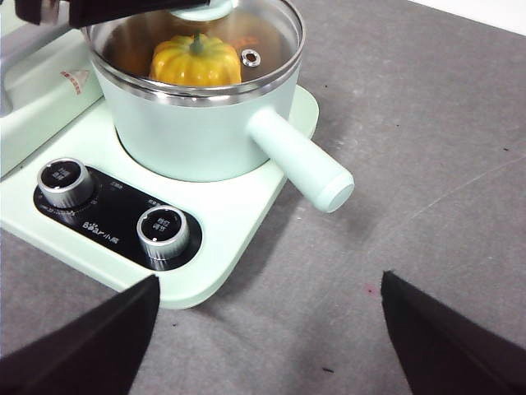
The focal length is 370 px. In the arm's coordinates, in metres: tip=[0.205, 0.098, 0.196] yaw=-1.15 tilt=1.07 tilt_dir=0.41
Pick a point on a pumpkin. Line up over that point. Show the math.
Pumpkin: at (196, 62)
Going straight down, the gripper lands: below the image
Error right in the image: about -0.061 m
Error up in the image: about 0.228 m
Image right, in the arm's axes = (cos(yaw), sin(yaw)) = (cos(-1.15), sin(-1.15)) = (0.408, -0.913)
Image up, in the arm's axes = (-sin(yaw), cos(yaw)) = (0.913, 0.408)
Move = error right * image right + error up * image up = -0.061 * (0.408, -0.913) + 0.228 * (0.913, 0.408) = (0.183, 0.149) m
New position = tip + move = (0.205, 0.098) + (0.183, 0.149) = (0.388, 0.247) m
Distance to move = sqrt(0.183^2 + 0.149^2) = 0.236 m
Lined up already (within 0.02 m)? 0.236 >= 0.02, so no
